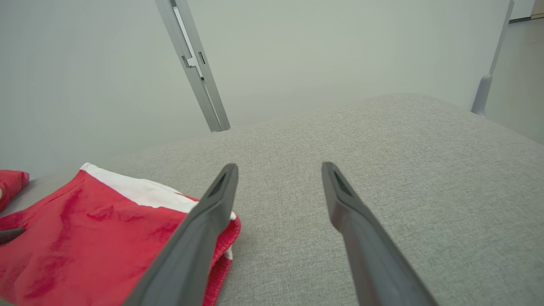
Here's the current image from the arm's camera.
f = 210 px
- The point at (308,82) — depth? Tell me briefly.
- Close to 697 millimetres.
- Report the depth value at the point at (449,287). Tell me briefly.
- 148 millimetres.
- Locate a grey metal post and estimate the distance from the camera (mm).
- (195,63), 641 millimetres
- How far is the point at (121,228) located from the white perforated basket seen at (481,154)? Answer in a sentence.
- I can't spot any white perforated basket.
